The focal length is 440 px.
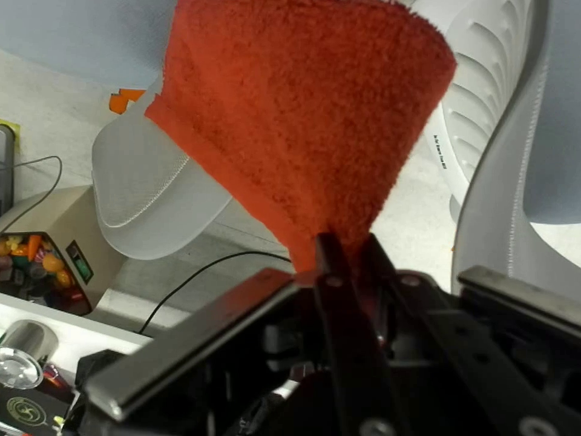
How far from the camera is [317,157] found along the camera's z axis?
17.6 centimetres

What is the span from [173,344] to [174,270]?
4.874 feet

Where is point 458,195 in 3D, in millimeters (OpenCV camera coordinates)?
(246, -33, 661)

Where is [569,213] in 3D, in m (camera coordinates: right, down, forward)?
(0.436, -0.007, 0.713)

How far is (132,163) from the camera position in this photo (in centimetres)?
41.5

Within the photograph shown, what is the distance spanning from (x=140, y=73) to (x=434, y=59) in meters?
0.648

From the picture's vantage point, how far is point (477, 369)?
85 mm

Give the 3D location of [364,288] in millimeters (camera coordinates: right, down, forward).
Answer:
(26, 25, 159)

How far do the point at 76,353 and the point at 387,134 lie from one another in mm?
801

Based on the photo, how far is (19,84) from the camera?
1201 millimetres

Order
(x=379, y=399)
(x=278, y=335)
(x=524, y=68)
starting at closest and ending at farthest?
(x=379, y=399), (x=278, y=335), (x=524, y=68)

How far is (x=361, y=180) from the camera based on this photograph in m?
0.170

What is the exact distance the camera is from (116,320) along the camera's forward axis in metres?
1.488

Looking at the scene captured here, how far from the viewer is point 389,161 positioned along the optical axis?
168 millimetres

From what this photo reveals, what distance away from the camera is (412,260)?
144.9 centimetres

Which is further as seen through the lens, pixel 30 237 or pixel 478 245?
pixel 30 237

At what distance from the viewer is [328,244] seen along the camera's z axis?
0.157 m

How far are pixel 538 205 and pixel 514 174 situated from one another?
0.559 metres

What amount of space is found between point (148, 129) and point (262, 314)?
37.5cm

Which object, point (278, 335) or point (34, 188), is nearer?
point (278, 335)

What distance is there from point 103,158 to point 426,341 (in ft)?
1.473

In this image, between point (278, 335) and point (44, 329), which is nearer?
point (278, 335)

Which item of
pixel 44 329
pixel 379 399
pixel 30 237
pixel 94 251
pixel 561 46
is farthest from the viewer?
pixel 94 251
